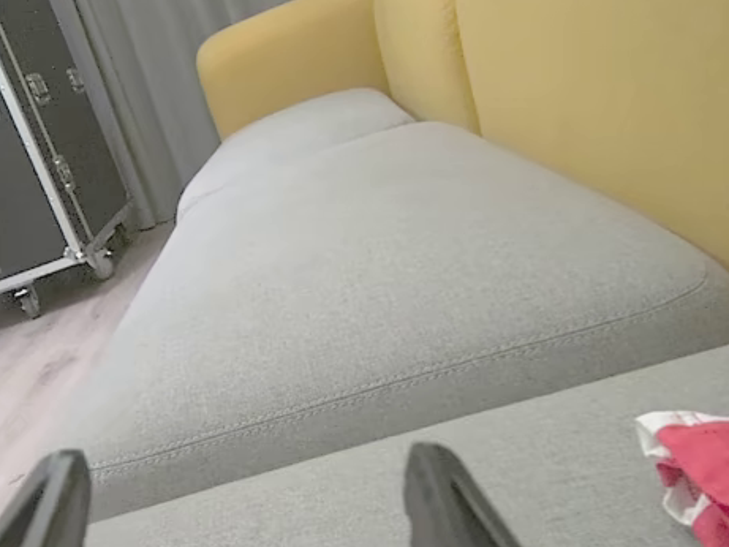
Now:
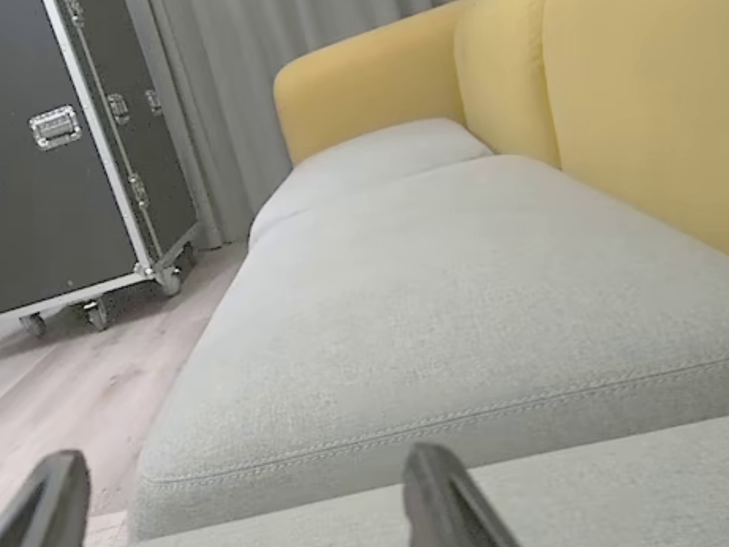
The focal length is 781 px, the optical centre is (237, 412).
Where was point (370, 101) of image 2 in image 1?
[294, 73]
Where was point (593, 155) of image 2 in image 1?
[509, 118]
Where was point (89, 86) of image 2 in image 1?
[5, 66]
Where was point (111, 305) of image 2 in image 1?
[43, 292]
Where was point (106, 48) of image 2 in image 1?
[21, 26]
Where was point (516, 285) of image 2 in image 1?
[429, 251]
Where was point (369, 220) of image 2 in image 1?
[289, 192]
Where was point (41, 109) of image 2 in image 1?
out of view
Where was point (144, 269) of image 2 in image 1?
[75, 253]
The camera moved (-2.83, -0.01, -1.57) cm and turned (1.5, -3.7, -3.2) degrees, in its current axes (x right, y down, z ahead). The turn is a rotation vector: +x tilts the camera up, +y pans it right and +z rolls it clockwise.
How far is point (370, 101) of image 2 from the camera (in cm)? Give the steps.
Match in image 1: (294, 73)
Lens distortion: small
Without the rotation = (294, 73) rotated by (-1.5, 3.7, 3.2) degrees = (362, 100)
Disparity in x = 362 - 370 = -8 px, too small to triangulate
Depth by eye ≈ 259.2 cm
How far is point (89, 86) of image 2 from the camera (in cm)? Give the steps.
Match in image 1: (5, 66)
Lens distortion: small
Without the rotation = (5, 66) rotated by (-1.5, 3.7, 3.2) degrees = (80, 85)
Disparity in x = 80 - 89 = -9 px, too small to triangulate
Depth by eye ≈ 248.9 cm
